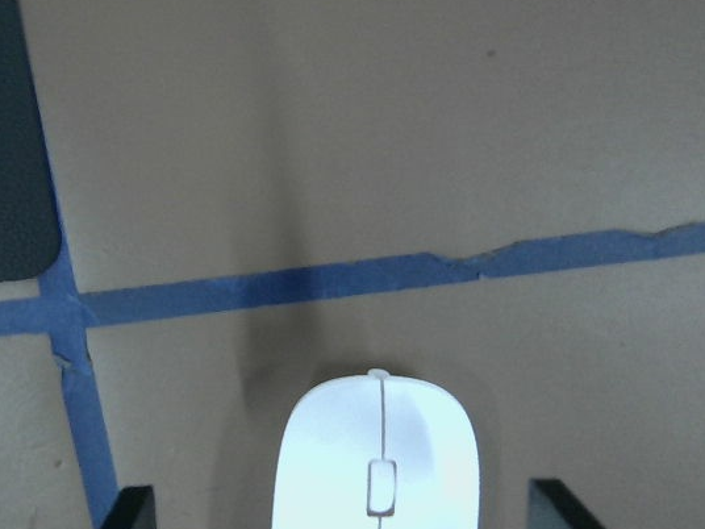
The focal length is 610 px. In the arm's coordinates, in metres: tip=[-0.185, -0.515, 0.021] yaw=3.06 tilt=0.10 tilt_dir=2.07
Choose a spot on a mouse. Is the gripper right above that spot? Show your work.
Mouse: at (375, 504)
Where the gripper would land: (335, 486)
Offset right in the picture ≈ 0.011 m
Offset up in the picture ≈ -0.005 m
Picture right, in the arm's axes = (cos(yaw), sin(yaw)) = (cos(3.06), sin(3.06)) = (-0.997, 0.082)
Picture up, in the arm's axes = (-sin(yaw), cos(yaw)) = (-0.082, -0.997)
Move = offset right × picture right + offset up × picture up = 0.011 × (-0.997, 0.082) + (-0.005) × (-0.082, -0.997) = (-0.011, 0.006) m
Target = tip + move = (-0.185, -0.515) + (-0.011, 0.006) = (-0.196, -0.509) m
Distance to move = √((-0.011)² + 0.006²) = 0.013 m
Lined up (within 0.02 m)? 0.013 < 0.02, so yes
